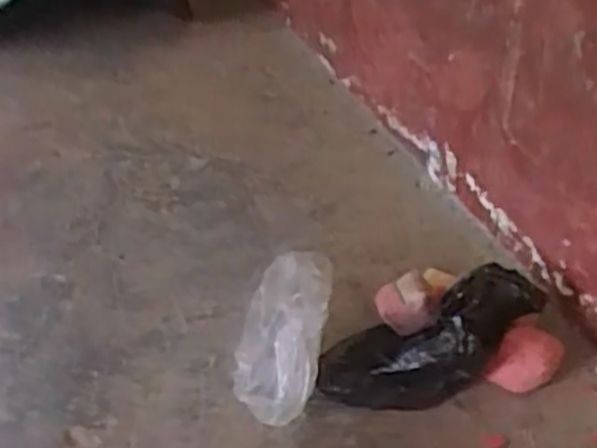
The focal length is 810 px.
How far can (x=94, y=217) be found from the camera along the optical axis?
4.340 feet

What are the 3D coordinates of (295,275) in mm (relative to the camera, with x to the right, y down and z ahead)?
(-5, 71, 1097)

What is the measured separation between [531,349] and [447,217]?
0.40 m

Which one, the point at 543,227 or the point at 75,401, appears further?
the point at 543,227

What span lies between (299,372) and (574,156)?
0.48m

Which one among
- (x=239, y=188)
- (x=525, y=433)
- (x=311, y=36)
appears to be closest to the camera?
(x=525, y=433)

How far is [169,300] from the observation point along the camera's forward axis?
1166 mm

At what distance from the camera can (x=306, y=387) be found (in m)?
0.96

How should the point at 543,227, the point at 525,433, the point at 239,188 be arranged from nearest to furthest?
the point at 525,433
the point at 543,227
the point at 239,188

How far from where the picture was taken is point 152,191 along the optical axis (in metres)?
1.37

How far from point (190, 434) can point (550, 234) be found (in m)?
0.58

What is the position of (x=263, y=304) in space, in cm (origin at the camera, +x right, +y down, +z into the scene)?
(-4.7, 10.8, 108.0)

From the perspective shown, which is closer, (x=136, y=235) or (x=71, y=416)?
(x=71, y=416)

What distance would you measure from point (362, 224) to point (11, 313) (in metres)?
0.61

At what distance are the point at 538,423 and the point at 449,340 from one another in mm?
158

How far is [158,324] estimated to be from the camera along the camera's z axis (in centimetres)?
113.4

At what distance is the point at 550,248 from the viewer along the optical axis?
117.0 cm

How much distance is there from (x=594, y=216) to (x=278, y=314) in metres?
0.44

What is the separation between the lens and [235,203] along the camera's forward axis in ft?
4.58

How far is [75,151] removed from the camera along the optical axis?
146.4 cm

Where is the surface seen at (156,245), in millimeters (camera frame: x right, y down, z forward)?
(-224, 34, 1270)

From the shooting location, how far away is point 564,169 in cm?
114.1

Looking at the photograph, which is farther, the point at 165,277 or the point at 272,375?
the point at 165,277
